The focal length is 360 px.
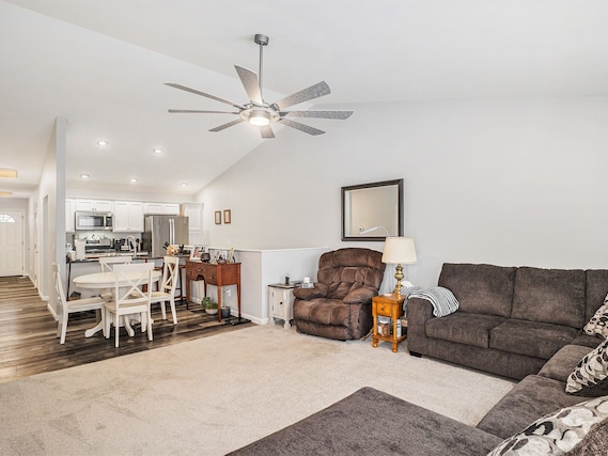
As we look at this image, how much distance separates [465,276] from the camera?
383cm

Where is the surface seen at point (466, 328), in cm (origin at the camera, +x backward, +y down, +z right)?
(-321, 91, 148)

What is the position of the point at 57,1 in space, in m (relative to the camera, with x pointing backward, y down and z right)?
(-3.00, -1.84, -2.00)

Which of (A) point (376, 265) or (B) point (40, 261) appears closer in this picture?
(A) point (376, 265)

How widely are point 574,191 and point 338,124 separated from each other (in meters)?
3.16

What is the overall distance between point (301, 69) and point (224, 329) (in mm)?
3358

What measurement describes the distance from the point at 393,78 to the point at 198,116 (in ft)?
10.4

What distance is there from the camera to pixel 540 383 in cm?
195

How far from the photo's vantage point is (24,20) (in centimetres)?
335

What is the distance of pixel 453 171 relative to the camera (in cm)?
420

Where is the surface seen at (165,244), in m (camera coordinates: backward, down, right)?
(-8.26, 0.36, -3.13)

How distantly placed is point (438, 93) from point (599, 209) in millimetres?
1969

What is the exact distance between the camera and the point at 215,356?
378cm

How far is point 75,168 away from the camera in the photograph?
22.5ft

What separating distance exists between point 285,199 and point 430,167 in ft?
8.83

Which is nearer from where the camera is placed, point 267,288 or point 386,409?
point 386,409

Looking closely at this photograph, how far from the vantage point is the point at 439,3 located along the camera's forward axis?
2.22 metres

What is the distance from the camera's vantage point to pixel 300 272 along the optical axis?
217 inches

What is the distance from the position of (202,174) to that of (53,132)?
9.88 feet

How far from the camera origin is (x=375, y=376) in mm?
3210

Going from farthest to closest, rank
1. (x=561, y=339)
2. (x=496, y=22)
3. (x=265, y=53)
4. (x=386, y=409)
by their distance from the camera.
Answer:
(x=265, y=53), (x=561, y=339), (x=496, y=22), (x=386, y=409)

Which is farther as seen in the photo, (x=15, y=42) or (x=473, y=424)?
(x=15, y=42)

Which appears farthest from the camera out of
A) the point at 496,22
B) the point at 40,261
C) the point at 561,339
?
the point at 40,261
